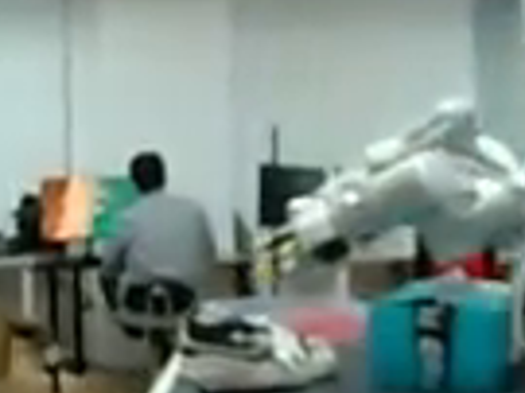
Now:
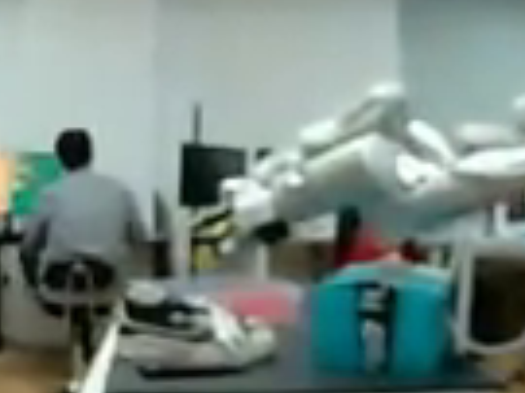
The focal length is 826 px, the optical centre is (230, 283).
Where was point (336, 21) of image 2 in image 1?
[411, 38]
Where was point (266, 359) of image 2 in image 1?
[326, 378]
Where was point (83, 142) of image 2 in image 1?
[156, 164]
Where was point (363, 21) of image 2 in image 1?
[438, 37]
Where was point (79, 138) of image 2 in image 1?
[152, 161]
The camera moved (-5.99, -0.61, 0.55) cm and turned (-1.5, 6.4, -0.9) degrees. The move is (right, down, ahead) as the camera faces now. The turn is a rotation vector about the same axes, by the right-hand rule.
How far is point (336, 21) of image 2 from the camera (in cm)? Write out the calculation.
Match in image 1: (411, 38)
Lens distortion: too large to triangulate
Estimated depth ≈ 471.3 cm
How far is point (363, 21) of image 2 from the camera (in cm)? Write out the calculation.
Match in image 1: (438, 37)
Lens distortion: too large to triangulate
Estimated depth ≈ 473.1 cm
